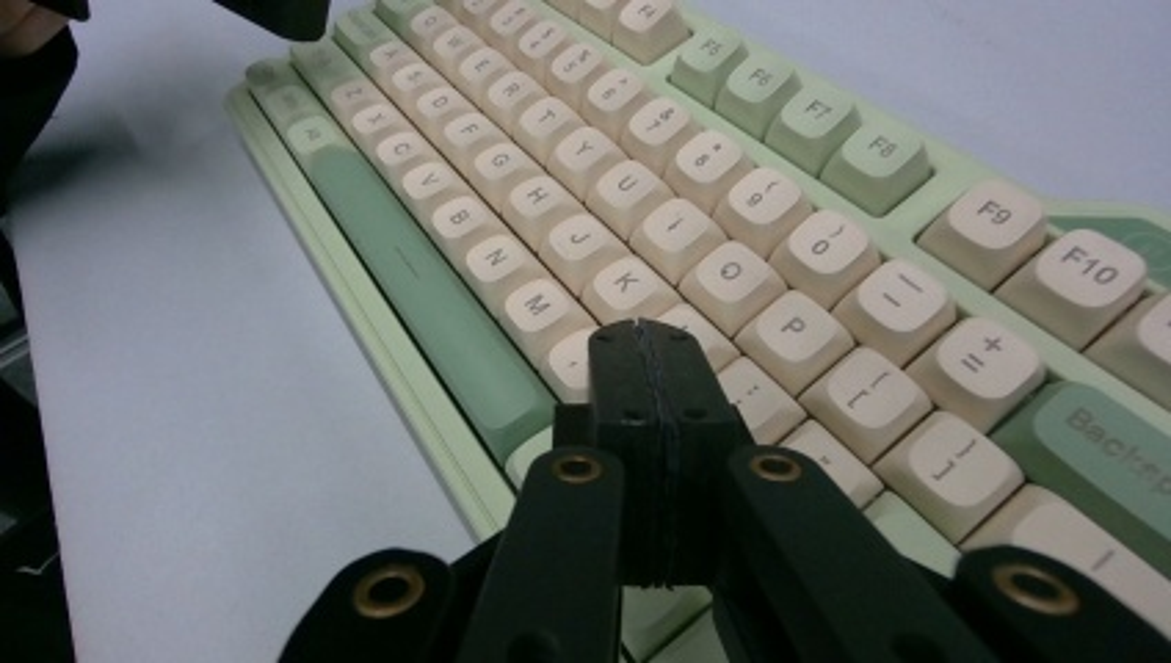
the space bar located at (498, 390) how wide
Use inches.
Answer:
Looks like 0.7 in.
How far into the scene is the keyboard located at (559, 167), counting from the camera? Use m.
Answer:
It's 0.168 m away.
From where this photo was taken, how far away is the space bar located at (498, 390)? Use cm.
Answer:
Maybe 12.8 cm.
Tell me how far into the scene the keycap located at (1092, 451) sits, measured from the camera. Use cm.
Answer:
Estimated at 10.0 cm.
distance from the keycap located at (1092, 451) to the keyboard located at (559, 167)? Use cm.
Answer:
Somewhere around 13.2 cm.
